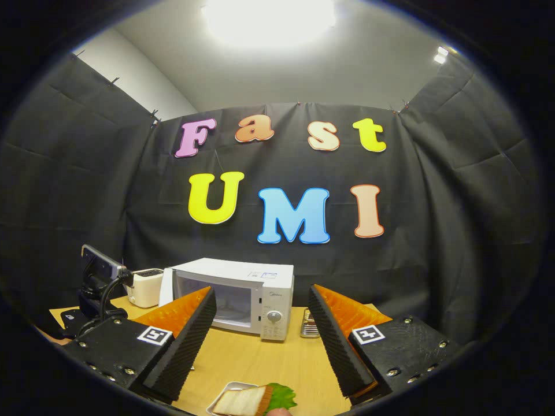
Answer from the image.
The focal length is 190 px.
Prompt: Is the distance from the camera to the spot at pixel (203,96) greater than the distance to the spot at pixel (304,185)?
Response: Yes.

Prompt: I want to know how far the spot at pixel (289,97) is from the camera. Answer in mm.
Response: 2138

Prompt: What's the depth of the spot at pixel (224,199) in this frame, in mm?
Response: 952

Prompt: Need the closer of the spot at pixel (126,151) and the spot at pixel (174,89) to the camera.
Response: spot at pixel (126,151)

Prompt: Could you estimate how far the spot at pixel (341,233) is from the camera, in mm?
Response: 873

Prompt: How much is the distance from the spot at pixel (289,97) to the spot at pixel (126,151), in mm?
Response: 2133

